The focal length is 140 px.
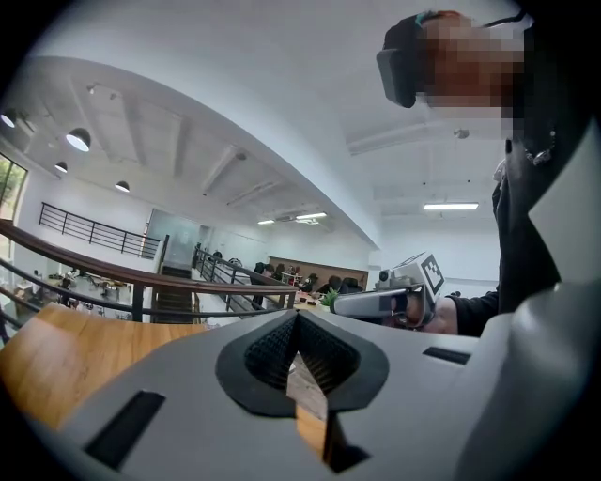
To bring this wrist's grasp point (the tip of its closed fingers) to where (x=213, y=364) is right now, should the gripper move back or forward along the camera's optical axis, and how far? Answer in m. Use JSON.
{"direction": "back", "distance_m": 0.051}

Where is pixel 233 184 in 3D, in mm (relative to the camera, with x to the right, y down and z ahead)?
(-1961, -1736, 3831)

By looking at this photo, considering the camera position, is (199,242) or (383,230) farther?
(199,242)

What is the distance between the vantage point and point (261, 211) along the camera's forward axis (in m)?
5.309

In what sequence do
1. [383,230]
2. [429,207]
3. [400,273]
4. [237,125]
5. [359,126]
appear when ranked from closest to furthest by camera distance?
[400,273]
[237,125]
[359,126]
[429,207]
[383,230]

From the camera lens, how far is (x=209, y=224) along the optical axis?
4.905 meters

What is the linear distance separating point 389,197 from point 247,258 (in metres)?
5.131

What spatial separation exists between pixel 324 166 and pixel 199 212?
5.075 m

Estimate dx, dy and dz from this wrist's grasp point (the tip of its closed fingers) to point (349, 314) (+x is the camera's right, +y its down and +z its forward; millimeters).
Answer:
(53, 33, 46)

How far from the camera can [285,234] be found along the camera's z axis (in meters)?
5.547

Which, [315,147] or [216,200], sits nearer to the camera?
[315,147]

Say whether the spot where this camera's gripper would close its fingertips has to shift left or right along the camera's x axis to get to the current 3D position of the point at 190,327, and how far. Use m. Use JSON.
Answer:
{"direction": "left", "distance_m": 0.519}

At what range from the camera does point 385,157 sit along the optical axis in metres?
1.897

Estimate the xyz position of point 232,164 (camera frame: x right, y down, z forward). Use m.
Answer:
(-1.609, -1.880, 2.985)

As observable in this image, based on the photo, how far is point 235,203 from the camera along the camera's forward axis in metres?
4.719

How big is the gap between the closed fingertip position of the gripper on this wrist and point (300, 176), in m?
1.214

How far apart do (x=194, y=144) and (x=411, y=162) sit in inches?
171.59

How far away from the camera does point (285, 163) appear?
40.27 inches

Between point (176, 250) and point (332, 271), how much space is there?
5.873 metres

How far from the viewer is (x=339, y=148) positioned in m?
1.751

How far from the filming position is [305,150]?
1.205 metres

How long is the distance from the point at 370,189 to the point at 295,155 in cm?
229.2

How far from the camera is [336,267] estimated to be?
4.083 m

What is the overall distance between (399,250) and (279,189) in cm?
343.2

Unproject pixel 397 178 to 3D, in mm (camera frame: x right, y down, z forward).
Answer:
(1843, -1205, 2232)

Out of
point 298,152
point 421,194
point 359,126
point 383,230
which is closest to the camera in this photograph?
point 298,152

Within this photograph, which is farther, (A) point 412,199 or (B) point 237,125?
(A) point 412,199
